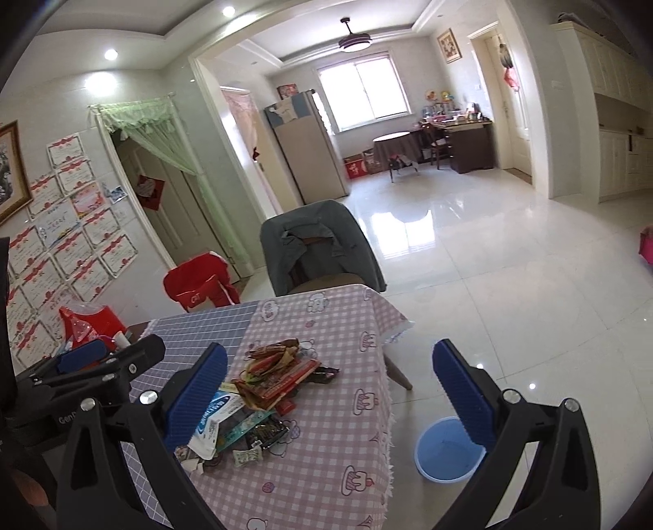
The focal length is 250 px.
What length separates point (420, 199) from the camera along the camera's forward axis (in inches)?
109.45

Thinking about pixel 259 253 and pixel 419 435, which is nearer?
pixel 419 435

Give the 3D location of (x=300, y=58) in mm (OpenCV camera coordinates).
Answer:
(-468, -3771, 3180)

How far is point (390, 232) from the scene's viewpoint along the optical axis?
238.5 cm

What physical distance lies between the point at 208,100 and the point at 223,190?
92.9 centimetres

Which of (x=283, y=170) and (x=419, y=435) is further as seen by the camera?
(x=283, y=170)

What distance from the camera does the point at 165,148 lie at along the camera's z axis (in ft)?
5.25

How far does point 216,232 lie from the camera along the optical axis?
94.31 inches

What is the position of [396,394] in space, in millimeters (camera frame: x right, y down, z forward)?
(330, 582, 1086)

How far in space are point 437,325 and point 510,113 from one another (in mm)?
3272

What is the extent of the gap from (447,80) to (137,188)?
5.17 metres

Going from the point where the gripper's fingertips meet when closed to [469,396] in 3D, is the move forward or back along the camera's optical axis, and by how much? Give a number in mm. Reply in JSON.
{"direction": "back", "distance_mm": 52}

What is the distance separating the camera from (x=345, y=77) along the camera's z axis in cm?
361.6

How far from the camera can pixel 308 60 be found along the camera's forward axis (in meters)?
3.34

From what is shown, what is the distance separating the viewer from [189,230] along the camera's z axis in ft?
7.50

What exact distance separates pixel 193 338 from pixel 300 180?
337.0 cm

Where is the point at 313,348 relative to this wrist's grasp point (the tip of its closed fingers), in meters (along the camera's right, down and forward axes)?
(-0.034, 0.135, 0.432)

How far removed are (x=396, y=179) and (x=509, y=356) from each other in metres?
3.35

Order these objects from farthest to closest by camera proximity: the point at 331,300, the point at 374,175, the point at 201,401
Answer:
the point at 374,175, the point at 331,300, the point at 201,401

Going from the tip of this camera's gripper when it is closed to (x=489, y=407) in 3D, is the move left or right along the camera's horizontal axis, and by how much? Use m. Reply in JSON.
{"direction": "right", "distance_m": 0.056}

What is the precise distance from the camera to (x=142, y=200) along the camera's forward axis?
6.425 ft

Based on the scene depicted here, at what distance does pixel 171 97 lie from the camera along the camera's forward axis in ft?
5.38

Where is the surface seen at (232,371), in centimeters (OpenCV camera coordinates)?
(-24.5, 25.0, 57.8)

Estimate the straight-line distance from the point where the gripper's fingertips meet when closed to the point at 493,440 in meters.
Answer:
0.09

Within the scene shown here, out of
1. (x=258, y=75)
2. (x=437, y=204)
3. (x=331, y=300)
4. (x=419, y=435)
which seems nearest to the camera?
(x=331, y=300)

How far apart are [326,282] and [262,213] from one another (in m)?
1.37

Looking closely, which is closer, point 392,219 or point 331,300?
point 331,300
